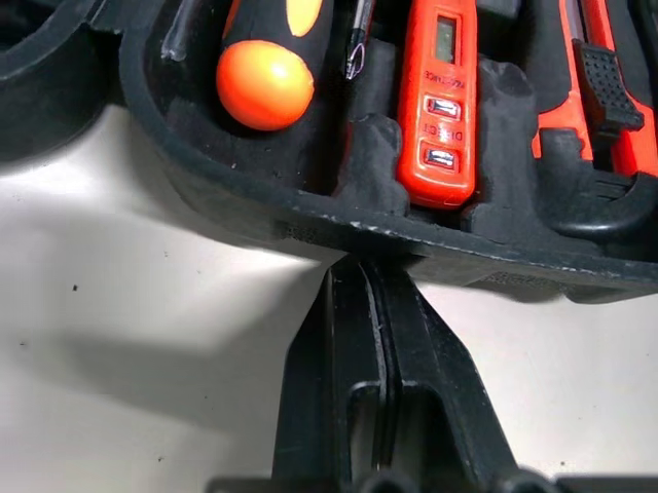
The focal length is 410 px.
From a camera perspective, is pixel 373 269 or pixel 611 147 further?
pixel 611 147

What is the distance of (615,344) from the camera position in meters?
0.113

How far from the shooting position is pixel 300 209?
7.2cm

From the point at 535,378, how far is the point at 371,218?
6.9 cm

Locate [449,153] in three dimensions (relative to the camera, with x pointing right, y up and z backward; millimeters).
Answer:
(29, 22, -96)

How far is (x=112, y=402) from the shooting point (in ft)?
0.277

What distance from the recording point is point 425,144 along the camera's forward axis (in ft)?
0.312

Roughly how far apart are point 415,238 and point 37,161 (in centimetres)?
8.8

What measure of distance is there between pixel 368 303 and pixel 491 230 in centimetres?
3.9

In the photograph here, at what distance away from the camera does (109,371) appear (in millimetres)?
86

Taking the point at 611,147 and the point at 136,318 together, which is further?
the point at 611,147

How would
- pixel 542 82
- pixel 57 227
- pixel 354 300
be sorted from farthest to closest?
pixel 542 82 > pixel 57 227 > pixel 354 300

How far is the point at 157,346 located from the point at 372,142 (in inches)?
2.60

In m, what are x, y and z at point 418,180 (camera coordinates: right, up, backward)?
(0.020, 0.015, -0.092)

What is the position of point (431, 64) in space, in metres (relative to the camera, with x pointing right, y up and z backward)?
(0.027, 0.047, -0.105)

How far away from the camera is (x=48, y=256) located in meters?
0.089

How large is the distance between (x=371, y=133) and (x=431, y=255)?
3.2 cm

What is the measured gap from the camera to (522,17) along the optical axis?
125 millimetres

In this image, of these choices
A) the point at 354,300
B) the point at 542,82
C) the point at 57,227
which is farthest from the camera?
the point at 542,82

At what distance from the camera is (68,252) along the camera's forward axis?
90mm

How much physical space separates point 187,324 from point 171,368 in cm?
1.0

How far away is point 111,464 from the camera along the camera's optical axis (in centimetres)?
8.2

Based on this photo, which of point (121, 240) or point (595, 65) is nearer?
point (121, 240)
